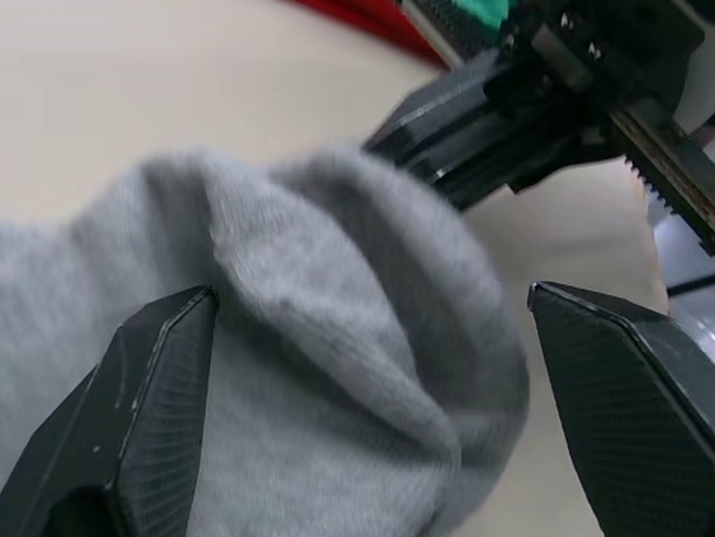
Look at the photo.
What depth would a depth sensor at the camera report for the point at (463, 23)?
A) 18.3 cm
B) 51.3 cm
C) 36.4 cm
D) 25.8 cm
A
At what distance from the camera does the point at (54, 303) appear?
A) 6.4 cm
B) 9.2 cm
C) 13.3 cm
B
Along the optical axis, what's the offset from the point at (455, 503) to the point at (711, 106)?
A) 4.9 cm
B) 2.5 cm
A
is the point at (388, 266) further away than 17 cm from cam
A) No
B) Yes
A
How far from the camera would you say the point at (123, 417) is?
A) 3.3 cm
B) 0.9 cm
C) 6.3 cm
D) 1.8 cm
C
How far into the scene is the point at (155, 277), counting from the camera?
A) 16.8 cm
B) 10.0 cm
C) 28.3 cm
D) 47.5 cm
B
